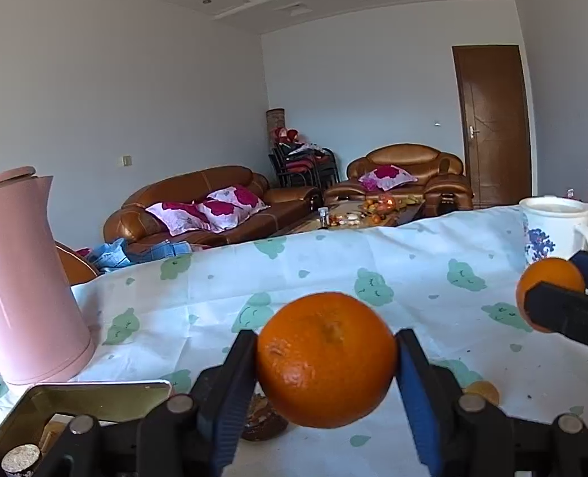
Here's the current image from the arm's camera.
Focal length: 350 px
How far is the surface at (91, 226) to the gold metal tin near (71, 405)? 8.5 ft
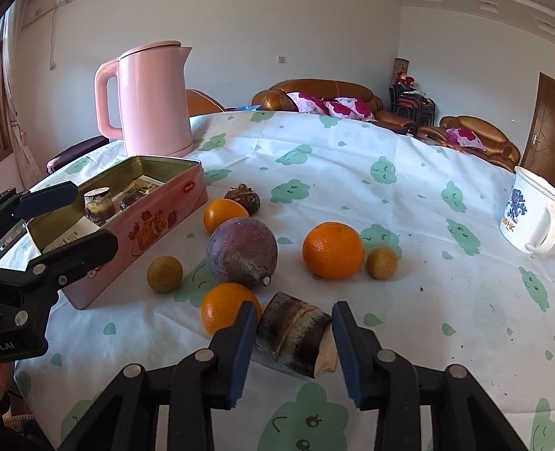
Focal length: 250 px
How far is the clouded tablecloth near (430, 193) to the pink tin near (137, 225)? 1.2 ft
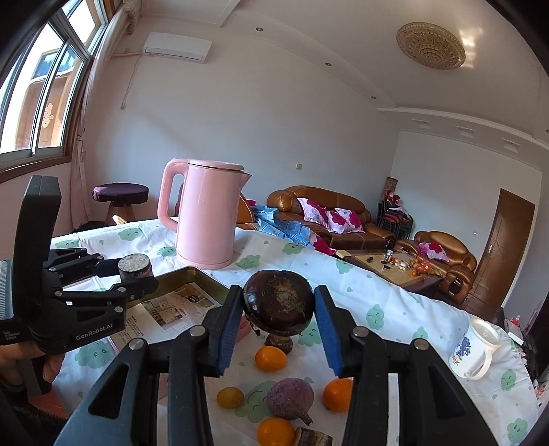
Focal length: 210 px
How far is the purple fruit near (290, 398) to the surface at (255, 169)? 8.9 ft
